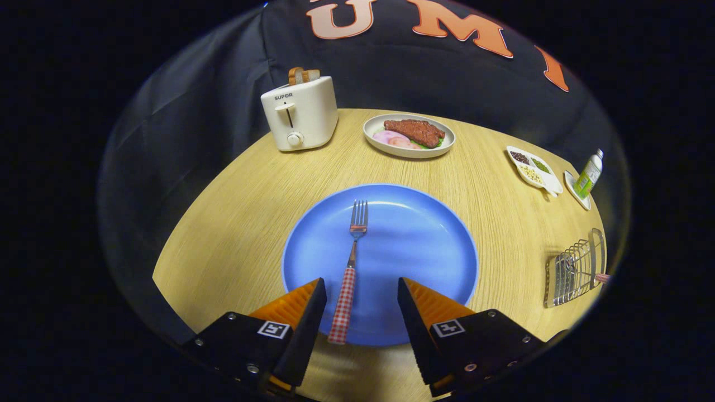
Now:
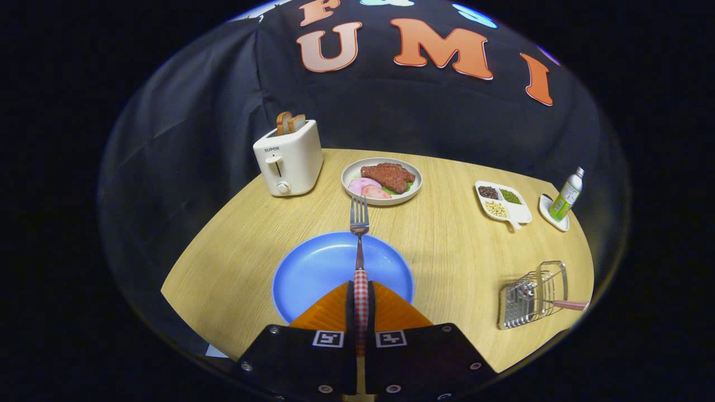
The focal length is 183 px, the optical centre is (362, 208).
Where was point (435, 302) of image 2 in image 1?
[491, 271]
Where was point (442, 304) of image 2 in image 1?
[497, 275]
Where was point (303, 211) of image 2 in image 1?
[318, 164]
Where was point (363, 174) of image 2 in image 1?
[387, 127]
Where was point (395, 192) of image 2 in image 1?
[426, 146]
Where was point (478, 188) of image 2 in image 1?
[510, 153]
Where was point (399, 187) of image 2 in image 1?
[430, 141]
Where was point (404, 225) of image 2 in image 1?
[442, 180]
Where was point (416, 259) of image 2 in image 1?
[464, 219]
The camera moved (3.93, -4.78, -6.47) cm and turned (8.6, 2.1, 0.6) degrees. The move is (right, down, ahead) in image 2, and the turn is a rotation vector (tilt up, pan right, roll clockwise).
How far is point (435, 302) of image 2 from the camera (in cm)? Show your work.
Match in image 1: (491, 271)
Lens distortion: too large to triangulate
Depth by eye ≈ 22.2 cm
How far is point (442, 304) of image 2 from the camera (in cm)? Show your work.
Match in image 1: (497, 275)
Lens distortion: too large to triangulate
Depth by eye ≈ 21.7 cm
